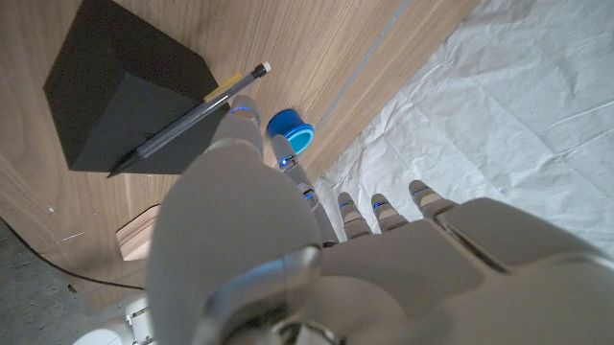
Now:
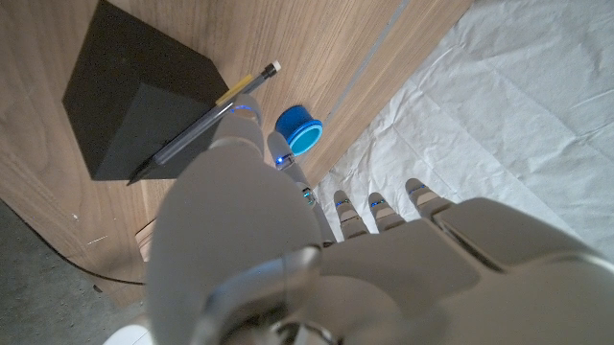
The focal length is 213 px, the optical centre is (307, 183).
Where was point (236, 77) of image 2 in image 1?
[228, 75]
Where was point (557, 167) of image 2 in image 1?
[536, 182]
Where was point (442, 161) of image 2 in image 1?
[430, 172]
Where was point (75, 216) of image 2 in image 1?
[51, 209]
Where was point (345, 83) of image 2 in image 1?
[338, 91]
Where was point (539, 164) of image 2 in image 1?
[520, 179]
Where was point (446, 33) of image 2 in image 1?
[436, 49]
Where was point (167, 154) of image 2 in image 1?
[151, 148]
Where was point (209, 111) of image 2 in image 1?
[197, 107]
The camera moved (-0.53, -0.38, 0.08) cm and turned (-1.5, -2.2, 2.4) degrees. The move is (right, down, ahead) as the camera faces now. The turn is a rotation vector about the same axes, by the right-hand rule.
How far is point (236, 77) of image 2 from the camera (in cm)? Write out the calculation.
In image 1: (228, 75)
Lens distortion: small, but non-square pixels can throw off triangulation
Depth ≈ 25.4 cm
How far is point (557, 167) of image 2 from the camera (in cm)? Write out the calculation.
In image 1: (536, 182)
Lens distortion: small
With the camera's turn undone = (536, 182) rotated by (1.5, 2.2, -2.4) degrees = (554, 166)
Parallax in x = 554 - 557 = -3 px, too small to triangulate
Depth ≈ 43.0 cm
